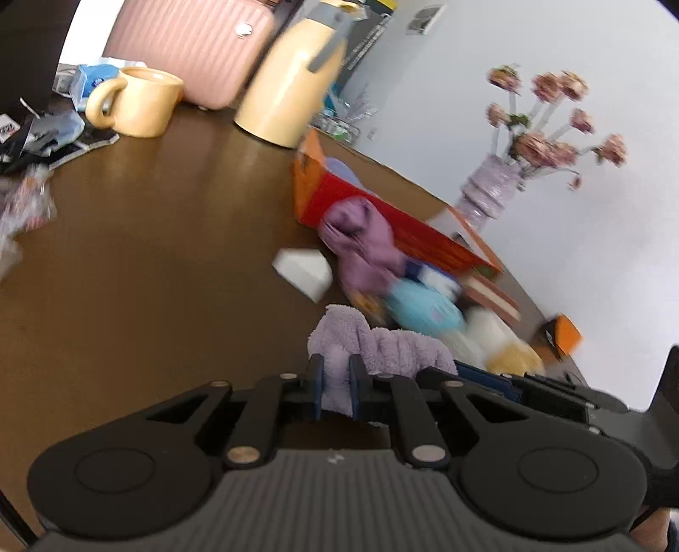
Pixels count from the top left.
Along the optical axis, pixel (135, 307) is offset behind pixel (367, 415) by 8.0cm.
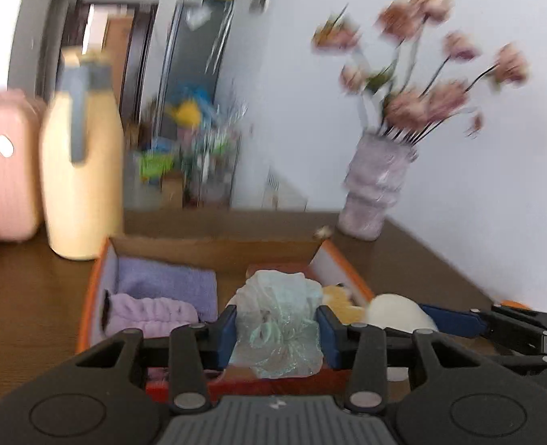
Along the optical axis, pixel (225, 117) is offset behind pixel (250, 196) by 50.2cm.
